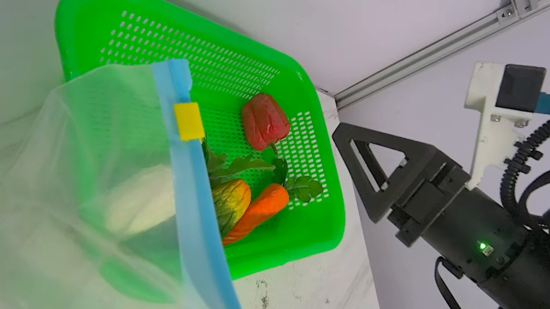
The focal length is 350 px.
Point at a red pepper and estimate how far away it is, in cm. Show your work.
Location: (266, 122)
Opposite edges: (251, 100), (275, 142)
Size in pixels = √((275 - 251)² + (142 - 100)²) = 48 px
Actual size ≈ 6.8 cm
Distance from the camera = focal length · actual size / size in pixels = 350 · 6.8 / 48 = 49.6 cm
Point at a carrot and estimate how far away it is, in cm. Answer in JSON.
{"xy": [273, 200], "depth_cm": 48.7}
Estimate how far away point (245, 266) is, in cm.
34.9
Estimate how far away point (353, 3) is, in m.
0.56
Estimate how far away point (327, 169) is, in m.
0.53
